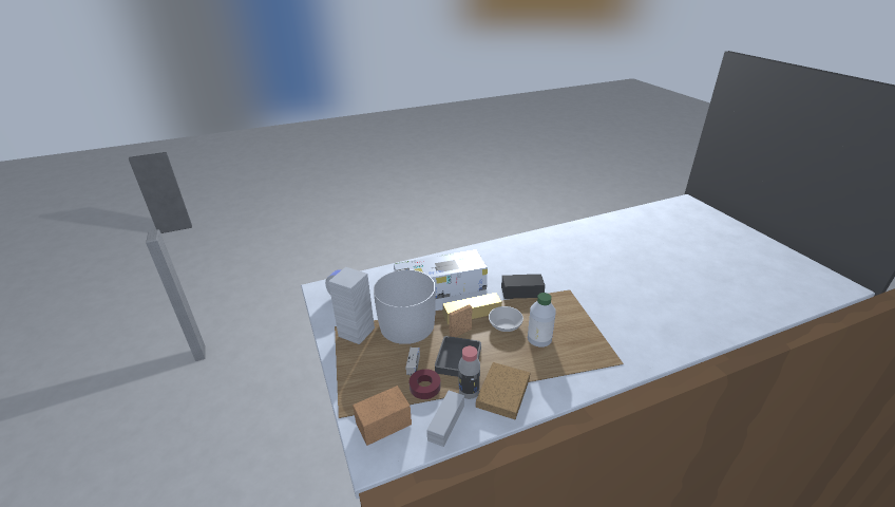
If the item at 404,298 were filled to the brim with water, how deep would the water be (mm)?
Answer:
113
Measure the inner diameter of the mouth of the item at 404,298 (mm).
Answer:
140
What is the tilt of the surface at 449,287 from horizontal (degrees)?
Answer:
90
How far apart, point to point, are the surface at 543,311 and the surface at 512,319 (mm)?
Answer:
135
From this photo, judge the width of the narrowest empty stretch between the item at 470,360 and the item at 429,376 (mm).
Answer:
39
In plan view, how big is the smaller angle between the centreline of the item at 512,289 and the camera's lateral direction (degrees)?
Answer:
3
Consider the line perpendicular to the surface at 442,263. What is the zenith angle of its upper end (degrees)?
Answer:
0
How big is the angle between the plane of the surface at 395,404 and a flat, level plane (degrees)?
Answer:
0
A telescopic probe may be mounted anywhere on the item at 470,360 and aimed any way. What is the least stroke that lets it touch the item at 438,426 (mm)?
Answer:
18
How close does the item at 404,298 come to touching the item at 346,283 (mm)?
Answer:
8
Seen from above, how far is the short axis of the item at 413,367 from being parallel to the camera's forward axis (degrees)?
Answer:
85
